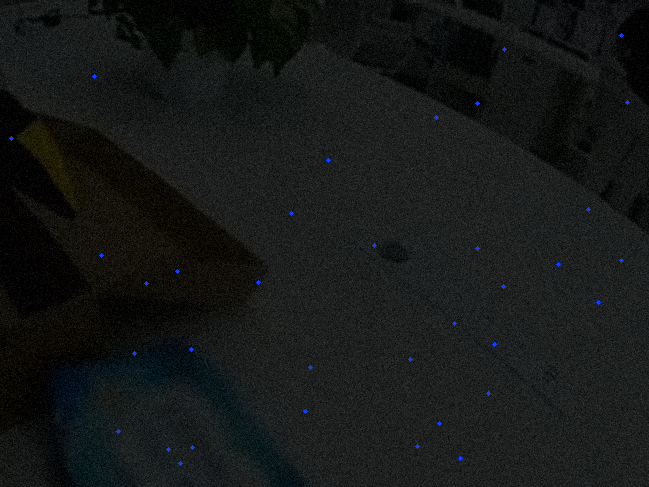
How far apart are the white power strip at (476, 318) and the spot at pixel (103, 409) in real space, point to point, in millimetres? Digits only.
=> 364
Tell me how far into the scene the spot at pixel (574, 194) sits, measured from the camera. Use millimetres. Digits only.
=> 851
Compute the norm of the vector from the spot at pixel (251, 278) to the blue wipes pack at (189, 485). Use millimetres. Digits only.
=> 184
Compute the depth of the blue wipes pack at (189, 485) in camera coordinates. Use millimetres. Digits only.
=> 243
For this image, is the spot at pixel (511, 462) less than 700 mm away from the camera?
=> Yes
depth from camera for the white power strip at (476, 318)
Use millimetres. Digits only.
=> 492
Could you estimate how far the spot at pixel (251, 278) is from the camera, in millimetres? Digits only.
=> 394
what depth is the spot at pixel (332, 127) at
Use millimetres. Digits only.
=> 801
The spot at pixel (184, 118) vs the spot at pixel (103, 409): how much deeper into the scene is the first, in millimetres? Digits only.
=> 456
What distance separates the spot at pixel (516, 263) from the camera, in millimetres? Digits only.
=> 596
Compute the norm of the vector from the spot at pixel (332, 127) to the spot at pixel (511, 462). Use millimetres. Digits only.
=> 581
